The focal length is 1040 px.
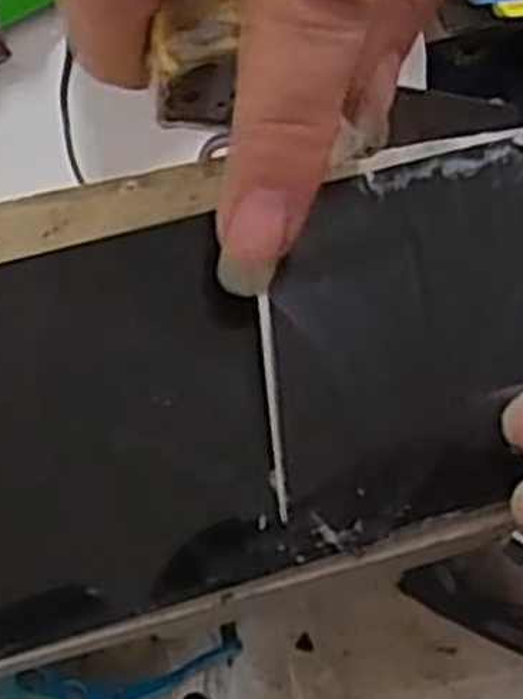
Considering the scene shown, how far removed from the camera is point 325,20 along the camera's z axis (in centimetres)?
18.3

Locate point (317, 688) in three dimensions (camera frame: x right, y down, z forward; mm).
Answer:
(11, 73, 228)

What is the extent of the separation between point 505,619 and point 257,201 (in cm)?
11.4

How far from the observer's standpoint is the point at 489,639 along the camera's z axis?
0.24m

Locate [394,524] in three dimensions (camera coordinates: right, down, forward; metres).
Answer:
(0.023, 0.031, 0.188)

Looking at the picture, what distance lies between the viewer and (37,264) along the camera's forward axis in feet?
0.66

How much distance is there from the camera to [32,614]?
173mm

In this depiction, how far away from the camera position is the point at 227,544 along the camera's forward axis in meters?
0.18

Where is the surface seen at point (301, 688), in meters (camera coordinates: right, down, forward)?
(0.008, 0.073, 0.228)

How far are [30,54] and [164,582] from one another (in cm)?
77.6

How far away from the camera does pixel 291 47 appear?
0.598 ft

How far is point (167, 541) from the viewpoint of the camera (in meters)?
0.18

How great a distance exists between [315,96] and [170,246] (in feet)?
0.14

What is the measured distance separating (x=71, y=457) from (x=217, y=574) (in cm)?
3.3

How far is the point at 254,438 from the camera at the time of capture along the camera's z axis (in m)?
0.19

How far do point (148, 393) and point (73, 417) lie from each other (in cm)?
1.5

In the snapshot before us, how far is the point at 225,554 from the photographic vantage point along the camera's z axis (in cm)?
18.1
